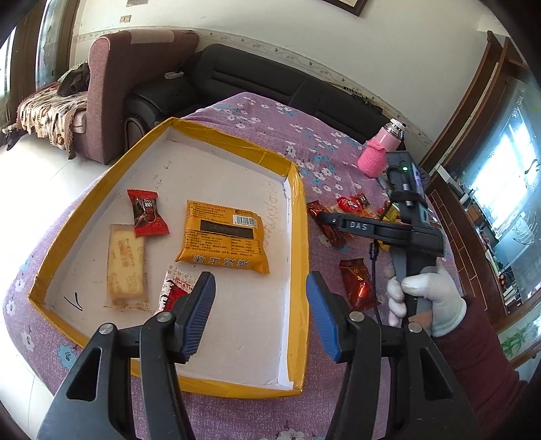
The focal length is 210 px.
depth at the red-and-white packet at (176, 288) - 7 inches
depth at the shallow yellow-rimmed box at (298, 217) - 11 inches
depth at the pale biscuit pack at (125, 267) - 6 inches
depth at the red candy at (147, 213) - 8 inches
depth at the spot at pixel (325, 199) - 15 inches
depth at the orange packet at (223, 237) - 8 inches
